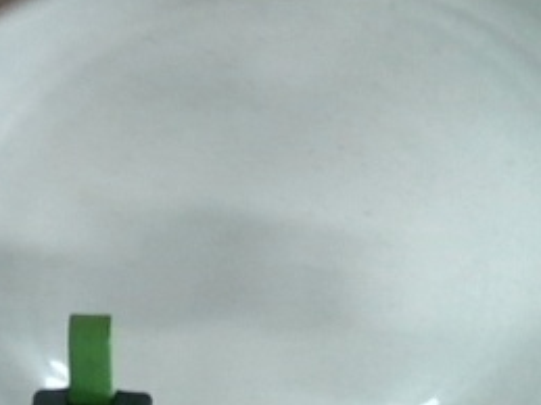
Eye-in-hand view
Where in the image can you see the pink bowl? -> This photo doesn't show any pink bowl.
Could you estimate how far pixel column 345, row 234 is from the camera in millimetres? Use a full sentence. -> From where the picture was taken, pixel column 345, row 234 is about 198 mm away.
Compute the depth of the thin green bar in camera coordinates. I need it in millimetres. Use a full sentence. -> The camera depth at the thin green bar is 151 mm.
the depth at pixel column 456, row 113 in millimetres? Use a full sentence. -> Measured from the camera, pixel column 456, row 113 is 184 mm away.
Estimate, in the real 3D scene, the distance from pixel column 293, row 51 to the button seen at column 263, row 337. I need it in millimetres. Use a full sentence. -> There isn't a button in this view.
